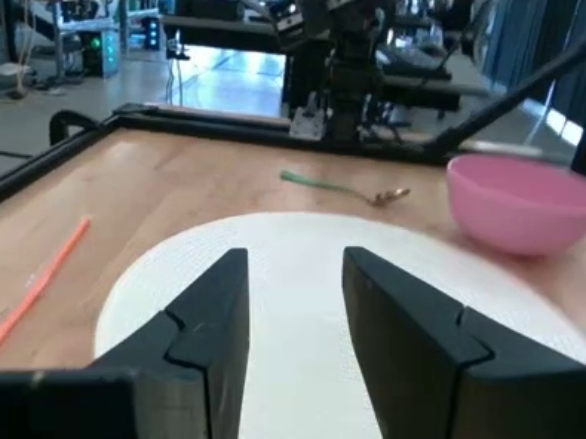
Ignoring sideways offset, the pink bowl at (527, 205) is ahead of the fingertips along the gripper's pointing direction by 30.6 centimetres.
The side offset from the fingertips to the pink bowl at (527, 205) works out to 24.2 centimetres to the right.
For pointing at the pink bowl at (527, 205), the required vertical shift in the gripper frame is down.
